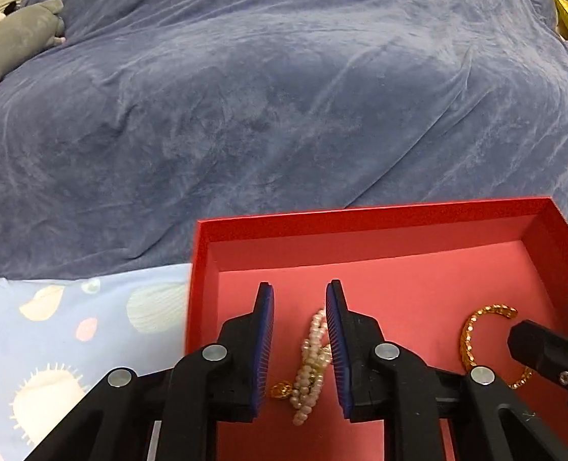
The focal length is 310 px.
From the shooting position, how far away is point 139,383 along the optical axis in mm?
71

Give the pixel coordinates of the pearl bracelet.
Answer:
[311,369]

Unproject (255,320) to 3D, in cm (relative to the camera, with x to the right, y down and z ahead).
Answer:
(-0.9, 2.9, 9.8)

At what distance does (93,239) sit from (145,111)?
0.351 m

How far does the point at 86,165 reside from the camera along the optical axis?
549 millimetres

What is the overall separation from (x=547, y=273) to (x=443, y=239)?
0.305ft

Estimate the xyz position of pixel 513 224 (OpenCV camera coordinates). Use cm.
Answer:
(16.4, -0.2, 18.2)

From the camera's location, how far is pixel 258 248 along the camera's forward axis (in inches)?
7.19

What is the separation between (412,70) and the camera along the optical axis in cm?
50.0

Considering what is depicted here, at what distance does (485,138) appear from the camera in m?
0.561

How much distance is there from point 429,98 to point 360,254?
1.580 feet

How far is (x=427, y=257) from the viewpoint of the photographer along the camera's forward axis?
0.650ft

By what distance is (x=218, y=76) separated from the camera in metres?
0.488

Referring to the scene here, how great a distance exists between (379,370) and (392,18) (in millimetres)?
835

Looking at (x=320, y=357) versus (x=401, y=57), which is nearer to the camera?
(x=320, y=357)

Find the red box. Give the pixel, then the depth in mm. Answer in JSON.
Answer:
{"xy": [400, 219], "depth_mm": 173}

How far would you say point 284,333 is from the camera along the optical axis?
17.2 centimetres

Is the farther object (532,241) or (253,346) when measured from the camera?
(532,241)

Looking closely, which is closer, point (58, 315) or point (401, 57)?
point (58, 315)
